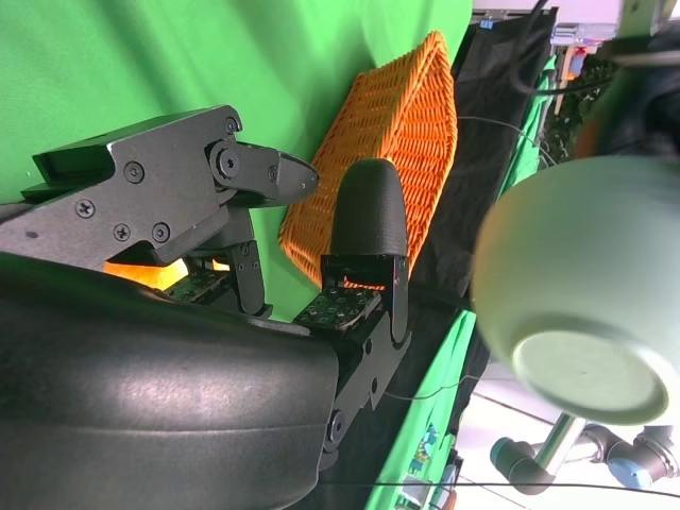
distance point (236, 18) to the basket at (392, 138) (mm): 149
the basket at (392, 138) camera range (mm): 351
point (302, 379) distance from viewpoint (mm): 89
